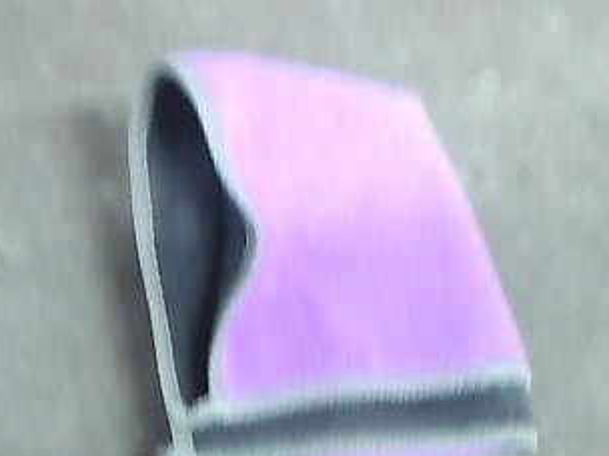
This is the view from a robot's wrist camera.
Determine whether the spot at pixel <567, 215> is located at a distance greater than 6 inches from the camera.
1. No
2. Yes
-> 2
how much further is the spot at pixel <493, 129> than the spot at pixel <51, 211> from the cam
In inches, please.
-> 4 inches
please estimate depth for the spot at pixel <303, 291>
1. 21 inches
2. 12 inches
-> 2
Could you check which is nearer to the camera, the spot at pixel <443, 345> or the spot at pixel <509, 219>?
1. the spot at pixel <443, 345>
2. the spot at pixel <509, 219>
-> 1
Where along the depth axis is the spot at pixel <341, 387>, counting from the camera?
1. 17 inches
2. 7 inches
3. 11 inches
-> 3
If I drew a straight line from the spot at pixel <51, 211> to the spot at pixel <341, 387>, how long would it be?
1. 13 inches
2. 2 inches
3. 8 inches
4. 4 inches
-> 4
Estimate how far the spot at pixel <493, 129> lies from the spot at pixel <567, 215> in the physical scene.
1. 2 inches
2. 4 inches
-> 1
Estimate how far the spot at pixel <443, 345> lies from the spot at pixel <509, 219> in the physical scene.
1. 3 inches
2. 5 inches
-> 1
